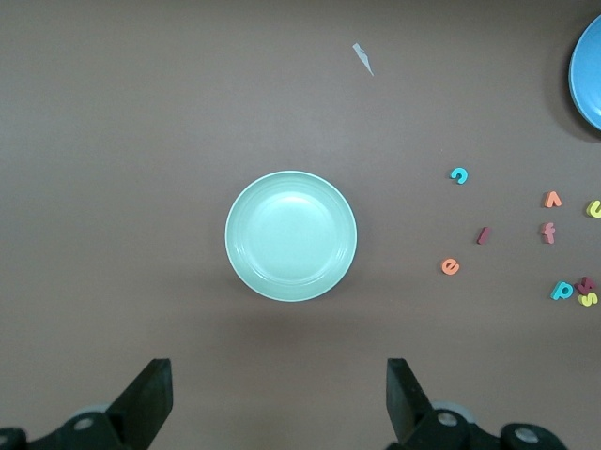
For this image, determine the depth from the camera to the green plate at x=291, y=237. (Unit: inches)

About 22.1 in from the camera.

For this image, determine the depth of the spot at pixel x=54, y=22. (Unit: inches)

About 21.1 in from the camera.

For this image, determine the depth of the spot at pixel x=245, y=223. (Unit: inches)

About 21.8 in from the camera.

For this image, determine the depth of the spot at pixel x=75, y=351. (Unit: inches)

About 23.0 in from the camera.

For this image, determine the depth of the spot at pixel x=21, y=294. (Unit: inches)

About 22.7 in from the camera.

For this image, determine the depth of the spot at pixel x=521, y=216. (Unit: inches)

About 22.4 in from the camera.

